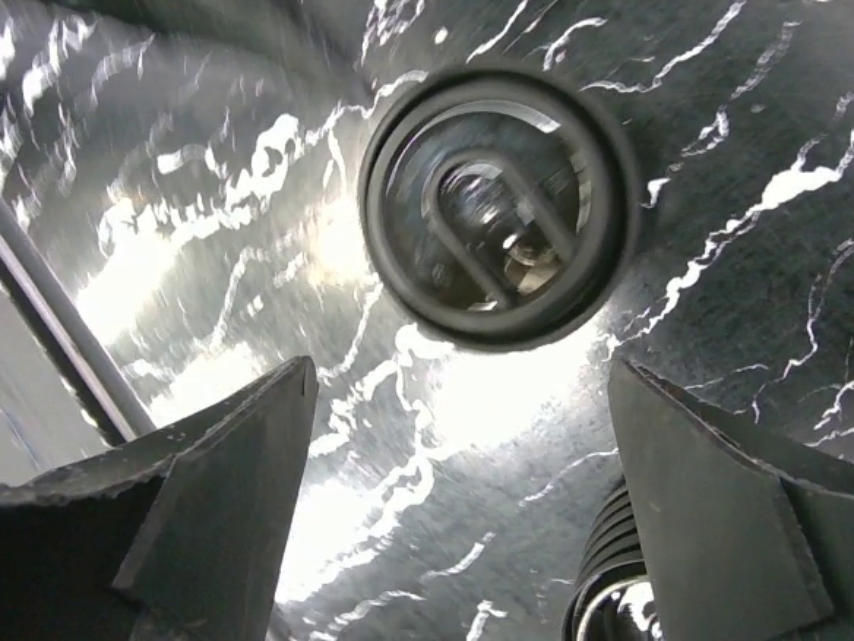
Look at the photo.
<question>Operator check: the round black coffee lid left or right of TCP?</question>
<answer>right</answer>
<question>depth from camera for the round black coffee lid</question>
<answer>16.5 cm</answer>
